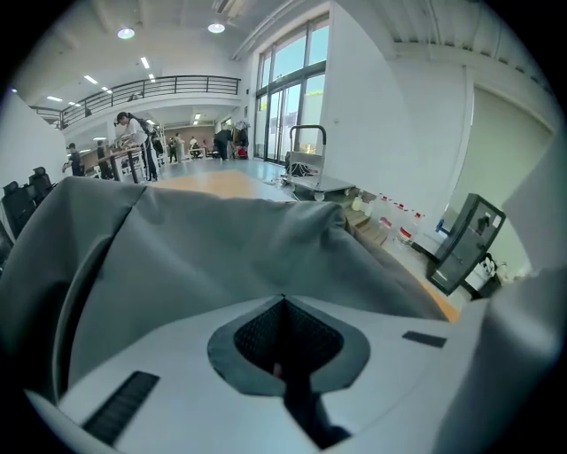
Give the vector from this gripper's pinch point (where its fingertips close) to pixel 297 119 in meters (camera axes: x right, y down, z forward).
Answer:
(0.399, -2.915, 2.787)

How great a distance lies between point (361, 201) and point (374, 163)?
2.272 feet

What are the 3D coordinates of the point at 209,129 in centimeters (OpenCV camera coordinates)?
(-372.6, -515.6, 544.3)

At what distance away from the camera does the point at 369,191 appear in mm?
1917

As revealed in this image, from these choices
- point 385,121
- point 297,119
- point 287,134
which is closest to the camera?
point 385,121

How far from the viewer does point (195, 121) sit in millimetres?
4928

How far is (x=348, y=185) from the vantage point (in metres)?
1.91

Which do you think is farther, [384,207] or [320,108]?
[320,108]

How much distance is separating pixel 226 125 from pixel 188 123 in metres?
2.26

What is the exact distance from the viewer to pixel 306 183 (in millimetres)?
1631

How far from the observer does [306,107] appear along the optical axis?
263.3cm

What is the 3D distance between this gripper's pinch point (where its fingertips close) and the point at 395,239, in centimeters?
207.7

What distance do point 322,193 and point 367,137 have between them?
51.28 inches

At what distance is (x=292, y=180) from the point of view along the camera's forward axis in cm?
174.8

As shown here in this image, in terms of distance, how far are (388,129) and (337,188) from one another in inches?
49.10

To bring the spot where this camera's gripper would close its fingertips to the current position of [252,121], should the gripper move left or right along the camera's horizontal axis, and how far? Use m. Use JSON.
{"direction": "left", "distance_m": 1.142}

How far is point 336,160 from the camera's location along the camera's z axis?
2239mm

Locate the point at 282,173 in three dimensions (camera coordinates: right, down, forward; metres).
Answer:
(0.011, -1.297, 2.985)

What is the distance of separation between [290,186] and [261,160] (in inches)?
131.92

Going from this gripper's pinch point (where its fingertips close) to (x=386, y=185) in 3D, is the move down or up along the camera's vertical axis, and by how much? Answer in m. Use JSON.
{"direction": "up", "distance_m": 0.708}

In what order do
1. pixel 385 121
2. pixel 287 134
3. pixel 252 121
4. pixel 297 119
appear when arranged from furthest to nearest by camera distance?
1. pixel 252 121
2. pixel 287 134
3. pixel 297 119
4. pixel 385 121

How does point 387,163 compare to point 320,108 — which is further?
point 320,108

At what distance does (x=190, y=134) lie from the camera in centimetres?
521.7

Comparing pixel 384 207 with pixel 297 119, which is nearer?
pixel 384 207

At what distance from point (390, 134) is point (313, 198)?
1.54 m

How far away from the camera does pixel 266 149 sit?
4.32 m

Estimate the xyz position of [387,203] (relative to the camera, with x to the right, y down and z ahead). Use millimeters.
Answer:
(1438, -341, 1516)
